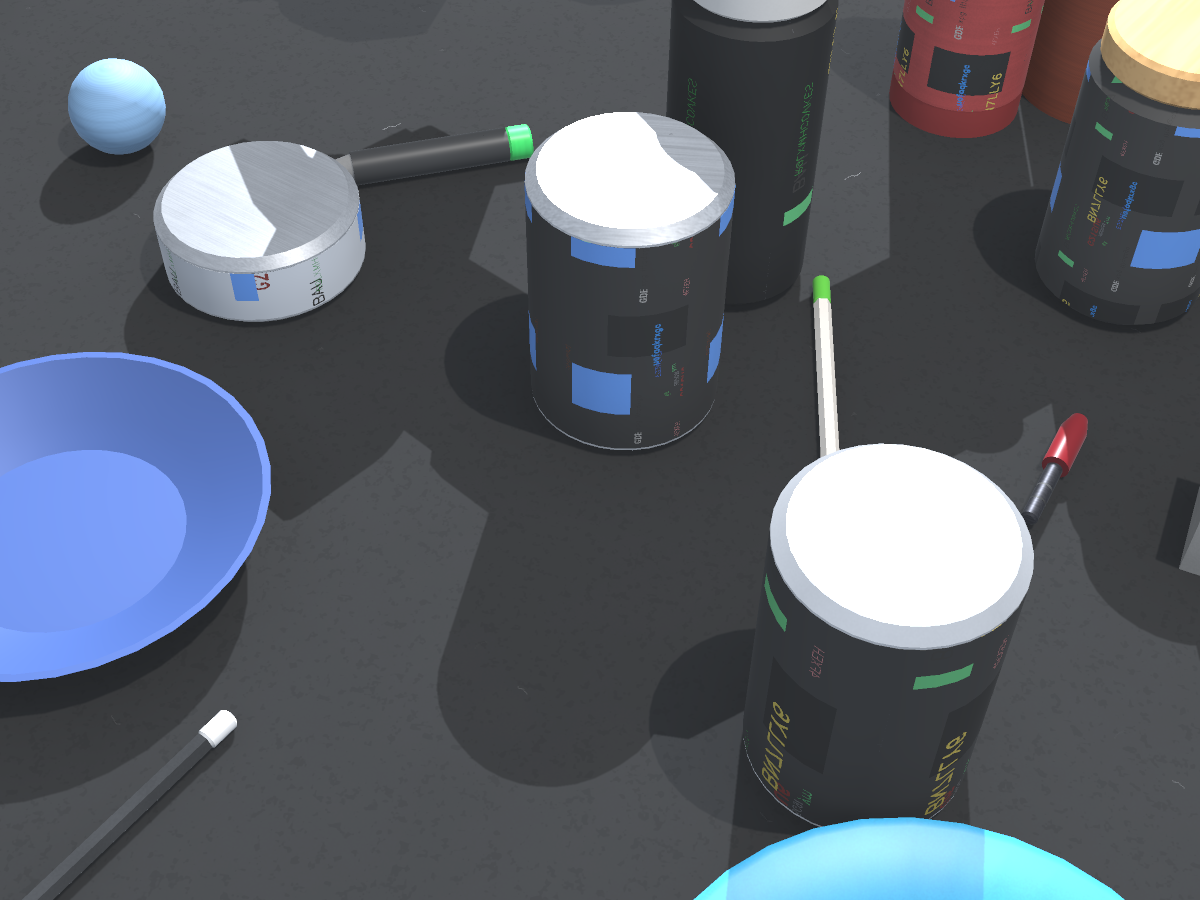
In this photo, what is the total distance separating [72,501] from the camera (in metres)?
0.589

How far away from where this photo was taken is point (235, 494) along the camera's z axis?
1.890 ft

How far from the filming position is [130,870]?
49.3 cm

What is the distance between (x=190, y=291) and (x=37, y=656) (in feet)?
0.602

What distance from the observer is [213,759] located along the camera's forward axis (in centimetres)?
52.0

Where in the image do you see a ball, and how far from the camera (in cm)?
(116, 106), 70.4 cm

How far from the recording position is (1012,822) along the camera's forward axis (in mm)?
507

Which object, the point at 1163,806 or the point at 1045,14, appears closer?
the point at 1163,806

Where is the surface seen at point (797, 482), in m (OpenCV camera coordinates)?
(0.057, 0.009, 0.458)

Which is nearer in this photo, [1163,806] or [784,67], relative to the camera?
[1163,806]

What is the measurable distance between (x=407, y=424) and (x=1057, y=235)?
27.7 centimetres

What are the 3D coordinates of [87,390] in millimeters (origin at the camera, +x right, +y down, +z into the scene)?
(-197, -23, 610)

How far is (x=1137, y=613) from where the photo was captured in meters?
0.563

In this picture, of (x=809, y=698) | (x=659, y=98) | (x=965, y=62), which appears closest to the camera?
(x=809, y=698)

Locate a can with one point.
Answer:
(260, 231)

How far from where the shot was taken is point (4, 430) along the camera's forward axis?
1.977ft

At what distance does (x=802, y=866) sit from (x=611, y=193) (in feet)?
0.758

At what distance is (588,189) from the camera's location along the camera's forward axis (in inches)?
21.52

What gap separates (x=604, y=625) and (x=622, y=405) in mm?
85
